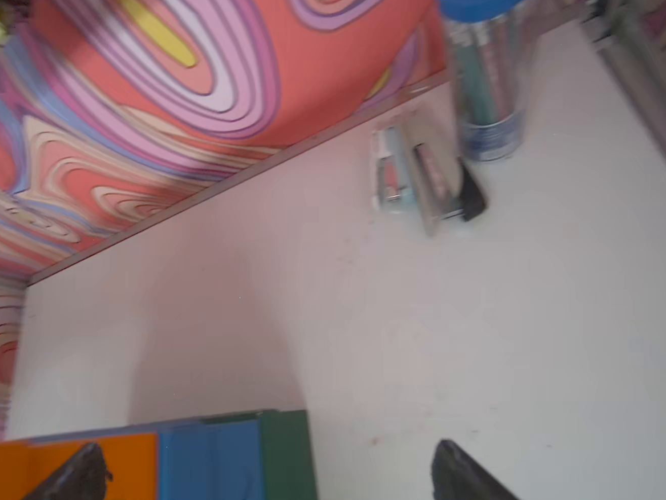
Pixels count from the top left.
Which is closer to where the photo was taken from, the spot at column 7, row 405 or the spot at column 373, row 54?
The spot at column 373, row 54
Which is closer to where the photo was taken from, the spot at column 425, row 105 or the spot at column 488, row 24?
The spot at column 488, row 24
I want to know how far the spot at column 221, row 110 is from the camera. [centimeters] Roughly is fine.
50 centimeters
